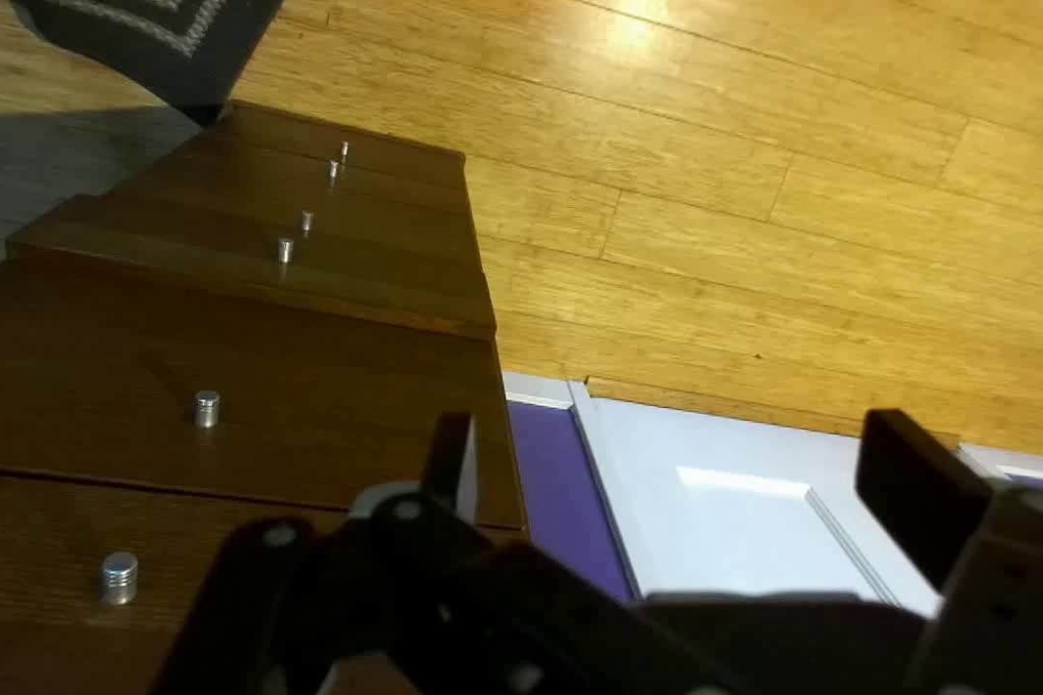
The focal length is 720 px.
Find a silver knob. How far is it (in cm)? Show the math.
Pixel: (122, 562)
Edge pixels: (120, 551), (120, 604)
Apparent size = 604 - 551 = 53 px
Actual size ≈ 2.0 cm
Distance = focal length * actual size / apparent size = 720 * 2.0 / 53 = 27.2 cm
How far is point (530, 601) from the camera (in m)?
0.087
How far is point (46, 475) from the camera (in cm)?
32.6
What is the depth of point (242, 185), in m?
0.770
